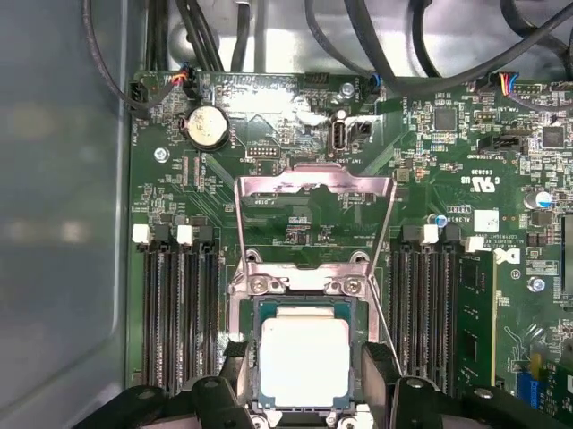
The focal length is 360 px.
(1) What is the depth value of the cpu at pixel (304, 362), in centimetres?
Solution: ~17.2 centimeters
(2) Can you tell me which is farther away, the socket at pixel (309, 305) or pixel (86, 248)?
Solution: the socket at pixel (309, 305)
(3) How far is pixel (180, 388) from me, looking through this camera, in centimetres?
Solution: ~17.8 centimeters
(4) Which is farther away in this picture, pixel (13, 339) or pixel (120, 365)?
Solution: pixel (120, 365)
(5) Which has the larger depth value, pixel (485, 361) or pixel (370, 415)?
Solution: pixel (370, 415)
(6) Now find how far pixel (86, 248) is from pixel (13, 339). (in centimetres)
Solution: ~4.7 centimeters
